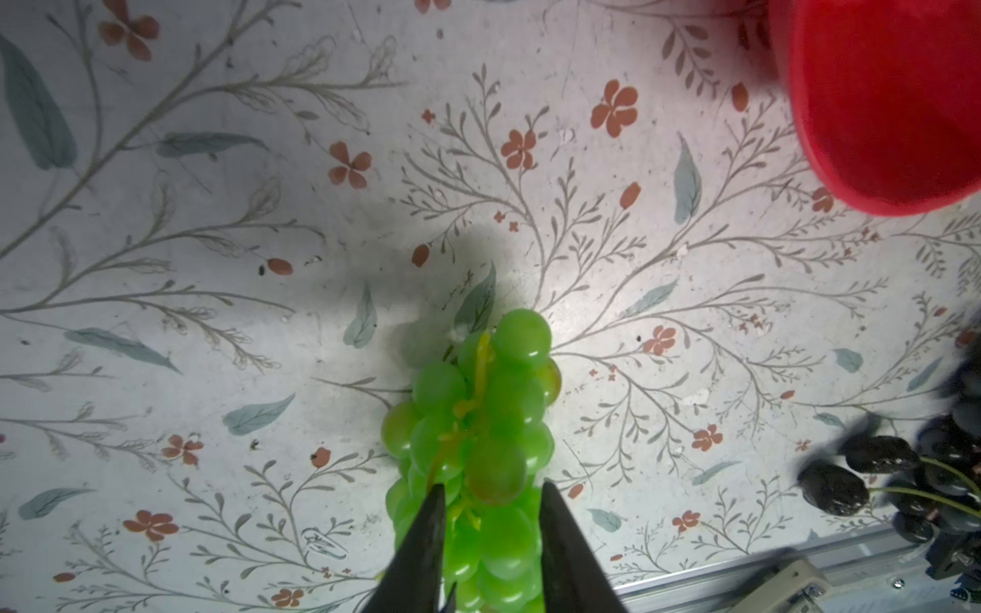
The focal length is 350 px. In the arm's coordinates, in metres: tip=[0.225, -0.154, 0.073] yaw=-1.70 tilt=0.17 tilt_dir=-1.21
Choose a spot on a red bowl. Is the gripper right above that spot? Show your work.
Red bowl: pixel (877, 62)
Spot straight below the gripper: (487, 506)
Error right in the picture ≈ 0.140 m
Error up in the picture ≈ 0.111 m
Picture right, in the arm's axes = (cos(yaw), sin(yaw)) = (cos(-1.70), sin(-1.70)) = (-0.129, -0.992)
Picture up, in the arm's axes = (-sin(yaw), cos(yaw)) = (0.992, -0.129)
Move = error right × picture right + error up × picture up = 0.140 × (-0.129, -0.992) + 0.111 × (0.992, -0.129) = (0.092, -0.153) m
Goal = tip + move = (0.225, -0.154) + (0.092, -0.153) = (0.317, -0.307) m
Distance to move = √(0.092² + (-0.153)²) = 0.179 m
Lined up (within 0.02 m)? 0.179 ≥ 0.02, so no
